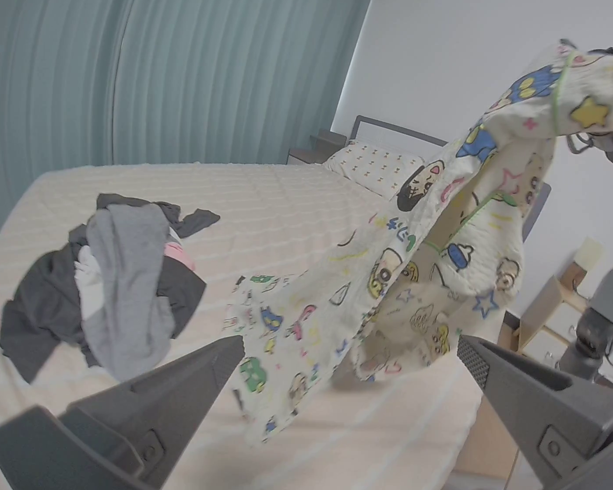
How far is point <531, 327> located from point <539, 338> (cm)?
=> ~10.7 centimeters
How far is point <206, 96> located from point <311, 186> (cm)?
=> ~88.2 centimeters
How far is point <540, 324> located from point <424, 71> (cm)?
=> ~181.6 centimeters
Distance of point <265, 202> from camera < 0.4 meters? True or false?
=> false
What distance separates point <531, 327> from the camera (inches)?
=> Approximately 37.0 inches.
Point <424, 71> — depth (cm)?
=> Estimated at 113.5 centimeters.
